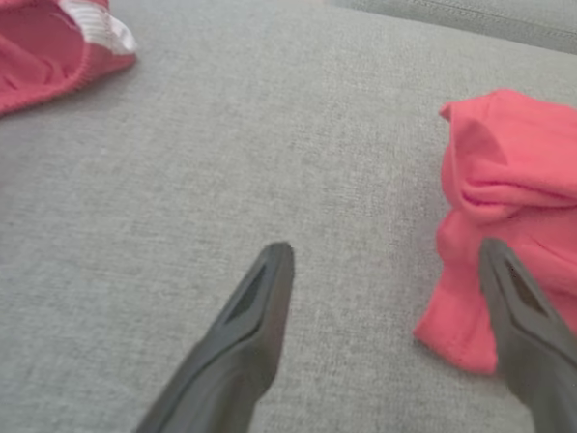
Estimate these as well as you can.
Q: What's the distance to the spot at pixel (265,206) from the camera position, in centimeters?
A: 18.7 centimetres.
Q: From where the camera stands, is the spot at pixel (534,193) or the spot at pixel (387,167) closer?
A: The spot at pixel (534,193).
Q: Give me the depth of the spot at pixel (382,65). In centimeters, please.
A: 27.5 centimetres.
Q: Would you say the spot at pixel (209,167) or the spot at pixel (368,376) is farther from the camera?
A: The spot at pixel (209,167).
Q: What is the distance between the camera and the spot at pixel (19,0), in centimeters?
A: 22.8 centimetres.
